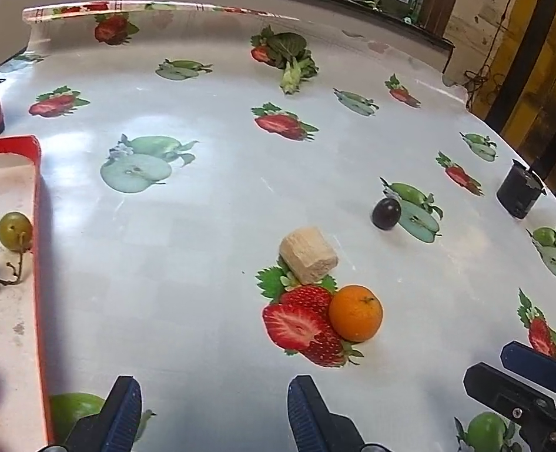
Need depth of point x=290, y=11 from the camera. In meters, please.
It's roughly 1.195 m from the lens.
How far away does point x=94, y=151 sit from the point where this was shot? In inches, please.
It's about 11.7 in away.
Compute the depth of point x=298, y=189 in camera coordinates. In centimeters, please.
Approximately 32.3 cm.
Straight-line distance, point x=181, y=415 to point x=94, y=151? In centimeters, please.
roughly 24.7 cm
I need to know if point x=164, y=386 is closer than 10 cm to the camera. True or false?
false
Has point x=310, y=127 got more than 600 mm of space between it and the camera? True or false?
false
